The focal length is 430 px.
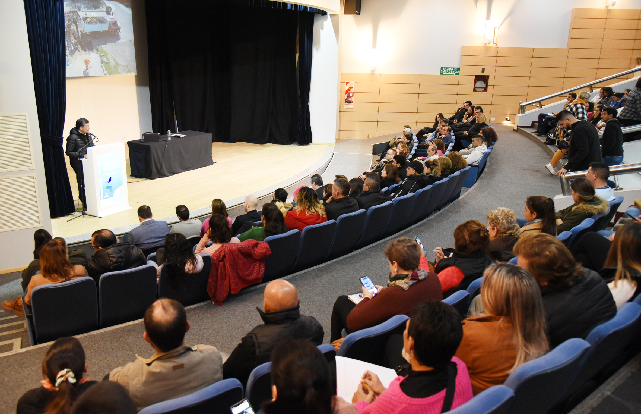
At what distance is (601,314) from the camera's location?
208 cm

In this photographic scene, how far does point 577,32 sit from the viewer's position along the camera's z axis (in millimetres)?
12734

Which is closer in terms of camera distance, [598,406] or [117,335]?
[598,406]

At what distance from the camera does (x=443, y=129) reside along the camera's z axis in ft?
30.9

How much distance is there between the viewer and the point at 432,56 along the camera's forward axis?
1334 cm

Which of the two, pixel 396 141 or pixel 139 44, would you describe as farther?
pixel 139 44

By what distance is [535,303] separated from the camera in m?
1.76

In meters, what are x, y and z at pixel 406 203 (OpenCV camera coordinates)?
(0.99, -0.04, 5.00)

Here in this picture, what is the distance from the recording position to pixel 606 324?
1.97 metres

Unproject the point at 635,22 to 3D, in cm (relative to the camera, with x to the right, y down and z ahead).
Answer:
(910, -533, 1255)

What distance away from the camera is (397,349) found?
2.16 m

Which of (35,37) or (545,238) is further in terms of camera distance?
(35,37)

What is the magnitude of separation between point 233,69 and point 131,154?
17.3 feet

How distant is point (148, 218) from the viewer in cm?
441

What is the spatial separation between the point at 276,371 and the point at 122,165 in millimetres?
6271

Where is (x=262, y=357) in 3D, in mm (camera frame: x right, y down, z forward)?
(-273, 705, 2035)

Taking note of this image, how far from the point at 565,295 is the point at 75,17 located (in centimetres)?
992

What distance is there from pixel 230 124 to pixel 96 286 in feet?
33.8

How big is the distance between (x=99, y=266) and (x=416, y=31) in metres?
12.3

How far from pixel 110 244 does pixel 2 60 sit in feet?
9.20

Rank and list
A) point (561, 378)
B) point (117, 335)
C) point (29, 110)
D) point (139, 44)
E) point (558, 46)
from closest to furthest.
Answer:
point (561, 378)
point (117, 335)
point (29, 110)
point (139, 44)
point (558, 46)

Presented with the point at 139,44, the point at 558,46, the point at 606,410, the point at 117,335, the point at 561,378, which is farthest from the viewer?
the point at 558,46

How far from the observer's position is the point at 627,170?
483 cm
